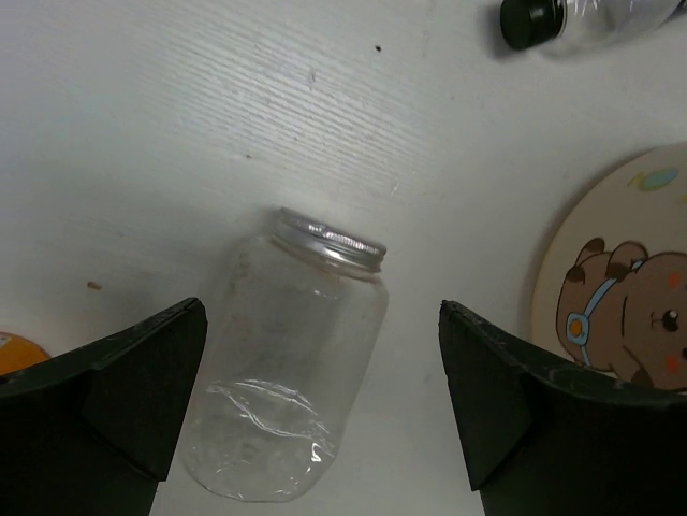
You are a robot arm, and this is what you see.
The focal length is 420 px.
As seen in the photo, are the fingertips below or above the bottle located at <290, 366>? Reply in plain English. In the photo, the fingertips are above the bottle located at <290, 366>.
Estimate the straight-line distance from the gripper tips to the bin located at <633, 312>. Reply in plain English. Distance from the fingertips to the bin located at <633, 312>: 14.8 centimetres.
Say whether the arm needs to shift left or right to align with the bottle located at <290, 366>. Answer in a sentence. Relative to my fingers, the bottle located at <290, 366> is on my left.
